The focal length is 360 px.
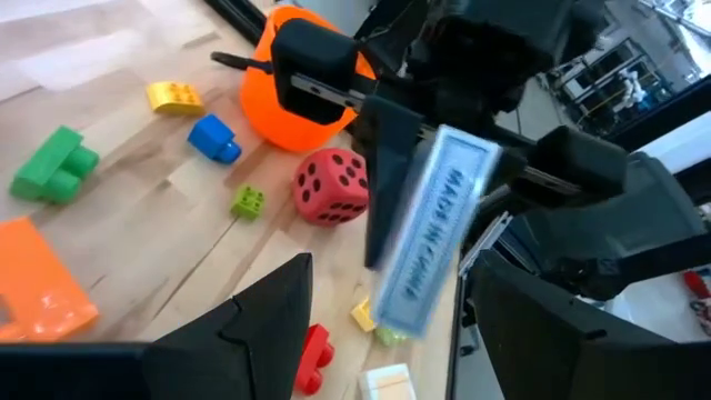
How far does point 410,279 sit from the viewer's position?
0.114 meters

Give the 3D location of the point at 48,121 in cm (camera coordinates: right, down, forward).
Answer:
(-30.0, -7.9, 34.4)

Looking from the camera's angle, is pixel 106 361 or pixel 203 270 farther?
pixel 203 270

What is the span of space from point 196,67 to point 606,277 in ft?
2.607

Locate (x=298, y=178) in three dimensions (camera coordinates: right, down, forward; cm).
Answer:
(-8.2, -3.4, 49.0)

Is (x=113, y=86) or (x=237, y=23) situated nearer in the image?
(x=113, y=86)

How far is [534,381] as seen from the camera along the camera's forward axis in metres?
0.073

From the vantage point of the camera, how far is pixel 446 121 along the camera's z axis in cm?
18.3

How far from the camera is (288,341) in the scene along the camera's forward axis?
0.080m

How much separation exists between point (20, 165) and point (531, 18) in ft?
1.325

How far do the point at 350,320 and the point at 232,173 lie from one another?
23.6 cm

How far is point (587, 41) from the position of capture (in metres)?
0.139

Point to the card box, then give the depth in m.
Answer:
(427, 232), 0.112 m

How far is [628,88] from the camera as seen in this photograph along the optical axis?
4.310 metres

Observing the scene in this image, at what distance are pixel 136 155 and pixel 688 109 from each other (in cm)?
71.3

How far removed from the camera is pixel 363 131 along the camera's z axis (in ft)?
0.609

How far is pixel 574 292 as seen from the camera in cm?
74.1

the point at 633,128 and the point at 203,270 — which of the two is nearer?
the point at 203,270
